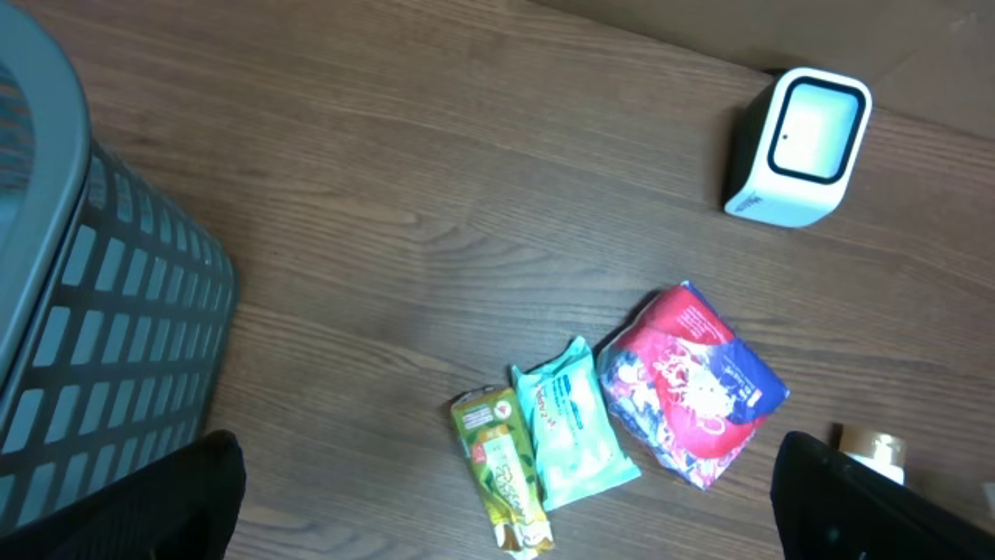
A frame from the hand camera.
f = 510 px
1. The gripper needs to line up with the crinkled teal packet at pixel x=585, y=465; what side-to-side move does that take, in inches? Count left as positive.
-2.9
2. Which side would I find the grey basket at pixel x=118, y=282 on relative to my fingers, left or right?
left
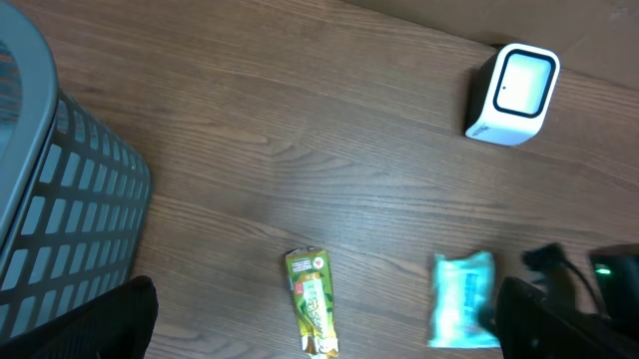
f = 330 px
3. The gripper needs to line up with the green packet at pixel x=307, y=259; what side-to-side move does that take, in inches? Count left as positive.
0.7
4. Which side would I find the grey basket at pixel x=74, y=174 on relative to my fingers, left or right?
left
